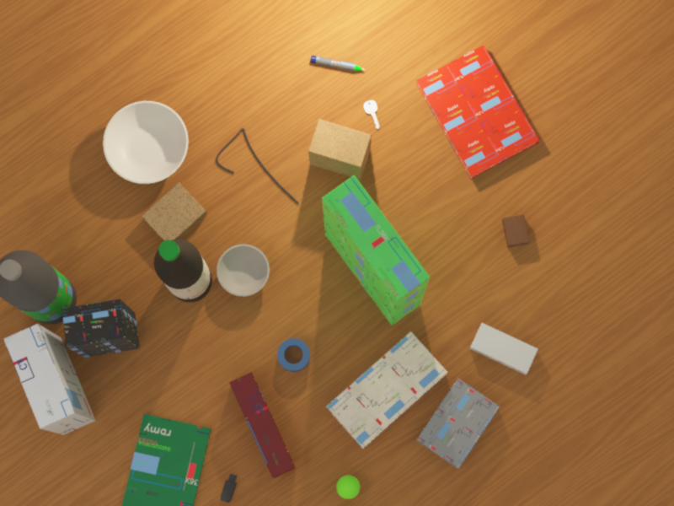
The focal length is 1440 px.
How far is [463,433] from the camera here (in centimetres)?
241.3

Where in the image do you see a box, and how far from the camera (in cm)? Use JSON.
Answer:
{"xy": [387, 390], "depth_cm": 241.2}

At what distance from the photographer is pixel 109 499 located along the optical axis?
2.423 meters

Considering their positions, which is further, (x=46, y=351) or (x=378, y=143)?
(x=378, y=143)

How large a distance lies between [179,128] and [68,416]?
1.813ft

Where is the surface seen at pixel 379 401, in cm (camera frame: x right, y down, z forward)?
(7.1, 24.9, 240.8)

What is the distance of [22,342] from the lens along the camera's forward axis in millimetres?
2279

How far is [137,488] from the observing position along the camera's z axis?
7.924 ft

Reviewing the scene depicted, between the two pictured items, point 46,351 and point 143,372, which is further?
point 143,372

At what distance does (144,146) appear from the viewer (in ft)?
8.289

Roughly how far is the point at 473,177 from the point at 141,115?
59.2 centimetres

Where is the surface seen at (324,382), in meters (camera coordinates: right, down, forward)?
(-0.021, 0.220, 2.454)

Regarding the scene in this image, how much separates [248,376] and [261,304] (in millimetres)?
136

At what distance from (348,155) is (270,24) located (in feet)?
1.024

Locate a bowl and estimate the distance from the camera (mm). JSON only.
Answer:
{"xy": [243, 270], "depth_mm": 2486}

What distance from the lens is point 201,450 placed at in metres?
2.425

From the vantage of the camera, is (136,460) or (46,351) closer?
(46,351)

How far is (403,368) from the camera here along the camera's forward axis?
7.931ft

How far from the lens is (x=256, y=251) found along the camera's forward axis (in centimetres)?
247.4
